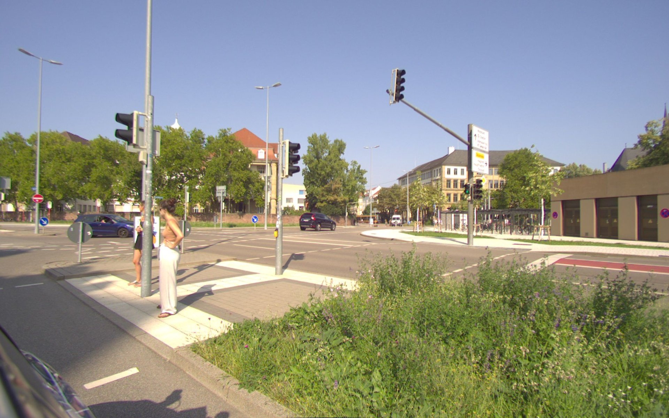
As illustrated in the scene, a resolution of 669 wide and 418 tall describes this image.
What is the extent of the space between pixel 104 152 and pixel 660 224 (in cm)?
7801

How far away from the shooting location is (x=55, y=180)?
63524mm

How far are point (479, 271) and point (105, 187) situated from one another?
73.7 metres

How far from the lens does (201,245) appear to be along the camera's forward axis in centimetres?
1676

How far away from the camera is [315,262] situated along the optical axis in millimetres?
10854

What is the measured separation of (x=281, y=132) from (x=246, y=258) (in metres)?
5.14

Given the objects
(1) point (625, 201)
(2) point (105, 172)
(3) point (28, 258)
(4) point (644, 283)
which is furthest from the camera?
(2) point (105, 172)

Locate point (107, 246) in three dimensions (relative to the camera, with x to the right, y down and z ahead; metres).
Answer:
(-10.59, 1.79, 16.57)

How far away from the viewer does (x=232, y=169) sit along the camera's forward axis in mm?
68164

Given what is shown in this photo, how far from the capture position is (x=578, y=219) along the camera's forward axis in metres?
26.9

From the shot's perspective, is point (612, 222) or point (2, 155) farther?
point (2, 155)

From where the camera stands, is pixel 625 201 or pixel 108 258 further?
pixel 625 201

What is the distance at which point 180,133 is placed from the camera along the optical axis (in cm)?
6962

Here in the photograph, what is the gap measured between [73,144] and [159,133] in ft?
232

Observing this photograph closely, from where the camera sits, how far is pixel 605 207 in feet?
81.0

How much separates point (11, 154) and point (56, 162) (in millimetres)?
14643

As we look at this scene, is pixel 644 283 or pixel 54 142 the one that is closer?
pixel 644 283

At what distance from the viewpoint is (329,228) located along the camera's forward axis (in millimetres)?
33068

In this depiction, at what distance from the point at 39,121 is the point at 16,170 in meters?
56.2

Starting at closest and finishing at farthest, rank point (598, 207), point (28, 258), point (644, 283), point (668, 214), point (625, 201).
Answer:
1. point (644, 283)
2. point (28, 258)
3. point (668, 214)
4. point (625, 201)
5. point (598, 207)

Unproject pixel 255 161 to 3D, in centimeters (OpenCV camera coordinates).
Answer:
(-1545, -939, 7273)

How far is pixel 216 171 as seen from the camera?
2521 inches

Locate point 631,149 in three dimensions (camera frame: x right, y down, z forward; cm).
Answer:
(5699, -1076, 6551)
